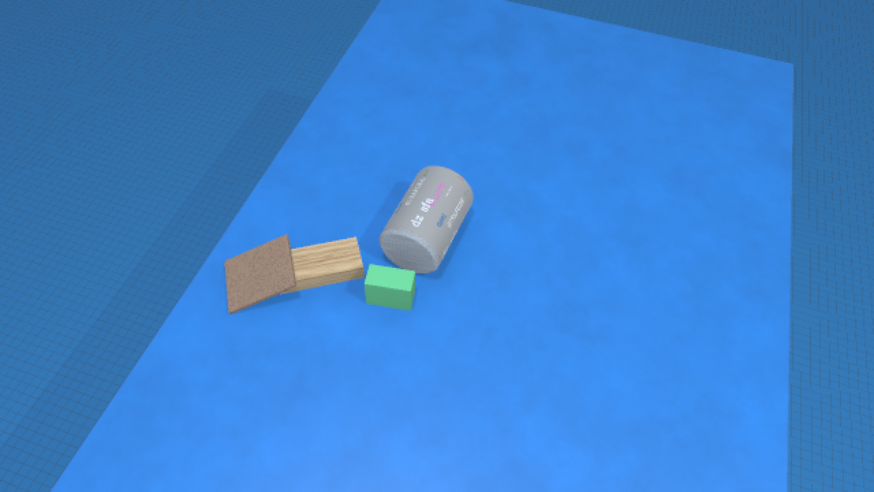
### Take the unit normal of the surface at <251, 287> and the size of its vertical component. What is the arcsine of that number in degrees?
69°

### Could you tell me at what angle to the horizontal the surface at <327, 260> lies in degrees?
0°

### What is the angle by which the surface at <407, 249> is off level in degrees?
90°

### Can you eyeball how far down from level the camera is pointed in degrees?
54°

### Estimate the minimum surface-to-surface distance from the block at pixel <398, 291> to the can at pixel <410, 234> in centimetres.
1.9 centimeters

